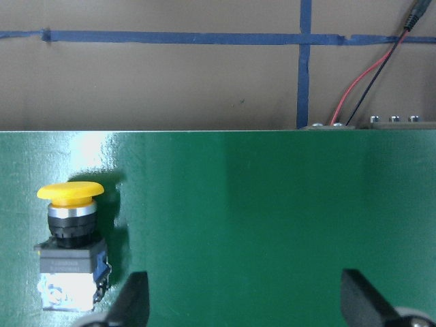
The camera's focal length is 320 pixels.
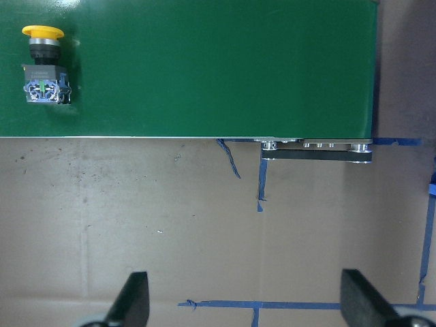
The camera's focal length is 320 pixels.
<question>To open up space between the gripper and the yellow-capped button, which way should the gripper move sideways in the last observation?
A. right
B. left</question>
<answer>A</answer>
